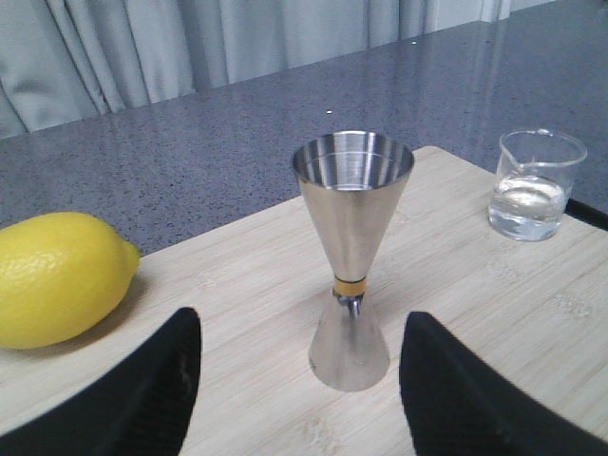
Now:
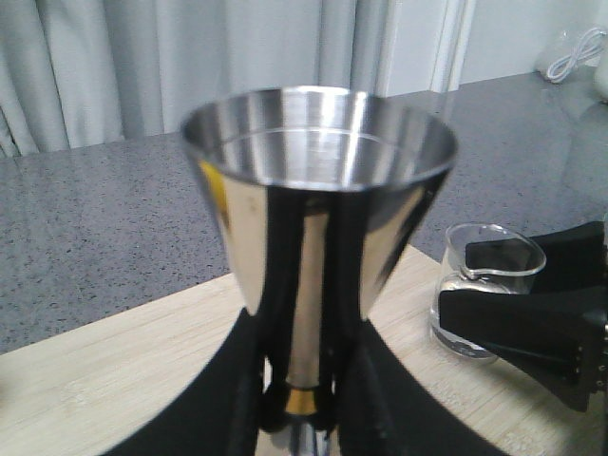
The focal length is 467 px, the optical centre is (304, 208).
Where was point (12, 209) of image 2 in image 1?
[118, 156]
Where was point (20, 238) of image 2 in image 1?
[130, 178]
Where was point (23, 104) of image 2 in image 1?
[110, 66]
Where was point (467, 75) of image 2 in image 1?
[518, 3]
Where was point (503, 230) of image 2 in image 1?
[549, 133]
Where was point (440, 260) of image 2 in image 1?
[494, 169]
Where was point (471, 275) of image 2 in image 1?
[522, 169]
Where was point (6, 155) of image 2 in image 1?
[99, 112]
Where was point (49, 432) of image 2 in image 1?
[194, 302]
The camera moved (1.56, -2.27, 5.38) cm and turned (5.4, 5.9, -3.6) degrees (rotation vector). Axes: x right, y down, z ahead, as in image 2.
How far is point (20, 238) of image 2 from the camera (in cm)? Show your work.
Same point in image 1: (130, 178)
Lens distortion: small
Without the rotation = (130, 178) rotated by (-5.4, -5.9, 3.6) degrees = (74, 209)
Shift in x = 74 − 20 = 54 px
Pixels from centre = 74 − 304 = -230 px
Depth = (focal length × move right − pixels from centre × move ahead) / shift = (467 × 1.56 − (-230) × 5.38) / 54 = (728.52 − (-1237.4)) / 54 = 1965.92 / 54 = 36.4 cm
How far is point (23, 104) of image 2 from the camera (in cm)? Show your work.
Same point in image 1: (110, 66)
Lens distortion: small
Without the rotation = (110, 66) rotated by (-5.4, -5.9, 3.6) degrees = (65, 94)
Shift in x = 65 − 23 = 42 px
Pixels from centre = 65 − 304 = -239 px
Depth = (focal length × move right − pixels from centre × move ahead) / shift = (467 × 1.56 − (-239) × 5.38) / 42 = (728.52 − (-1285.82)) / 42 = 2014.34 / 42 = 48.0 cm
